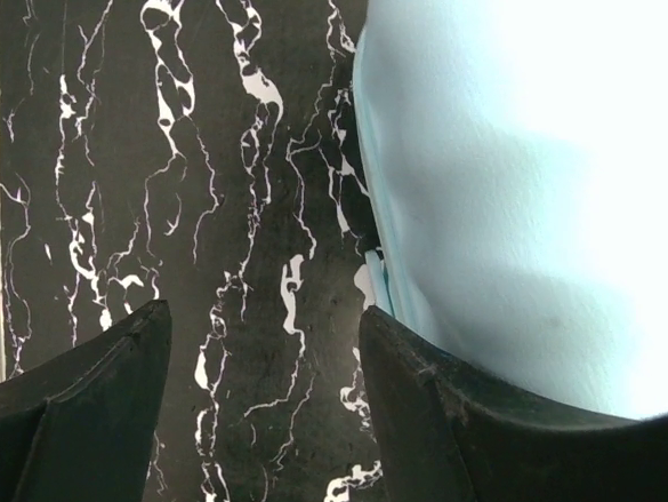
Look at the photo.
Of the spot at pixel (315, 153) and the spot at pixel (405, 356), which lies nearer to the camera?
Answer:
spot at pixel (405, 356)
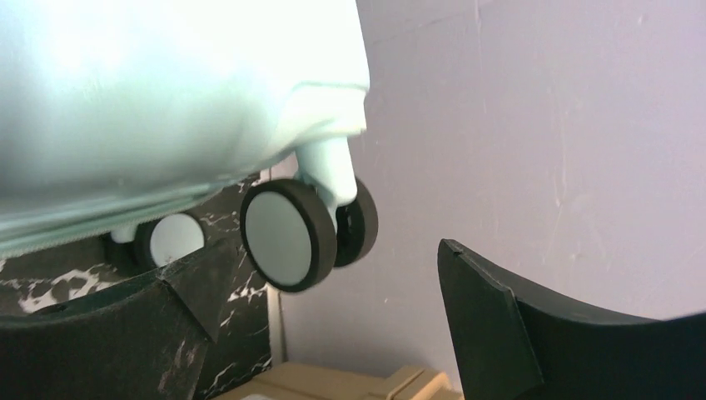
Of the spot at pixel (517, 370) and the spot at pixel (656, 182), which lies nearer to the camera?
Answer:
spot at pixel (517, 370)
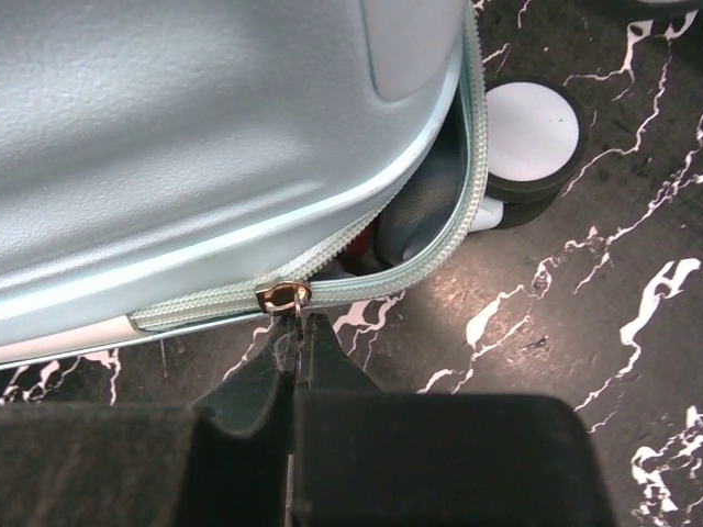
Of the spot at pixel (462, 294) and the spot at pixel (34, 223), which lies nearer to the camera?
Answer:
spot at pixel (34, 223)
